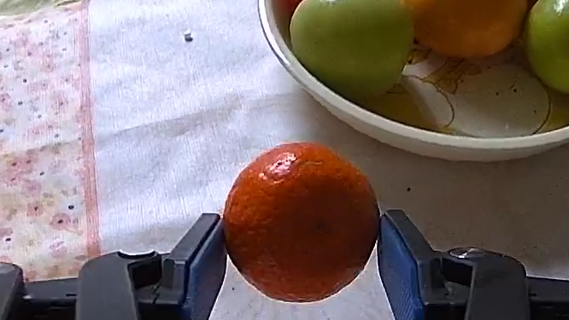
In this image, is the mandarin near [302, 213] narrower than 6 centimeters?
Yes.

